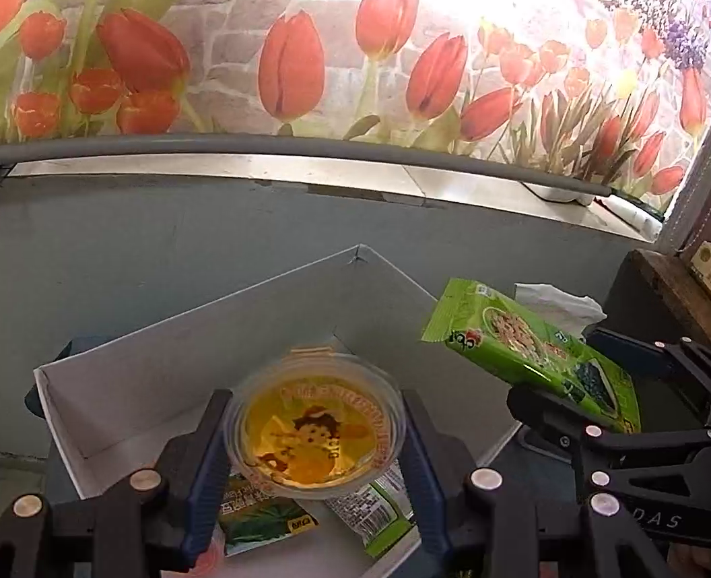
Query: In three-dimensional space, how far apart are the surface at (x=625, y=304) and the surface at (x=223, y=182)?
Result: About 78.9 cm
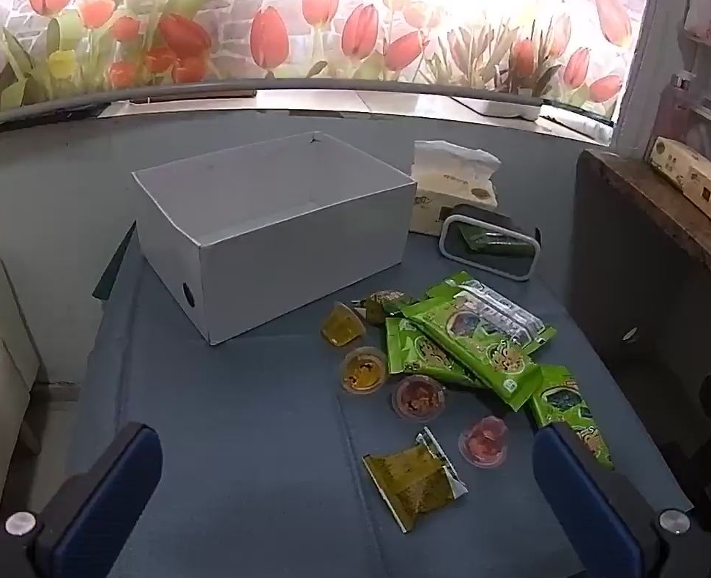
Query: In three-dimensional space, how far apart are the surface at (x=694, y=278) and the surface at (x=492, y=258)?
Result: About 108.2 cm
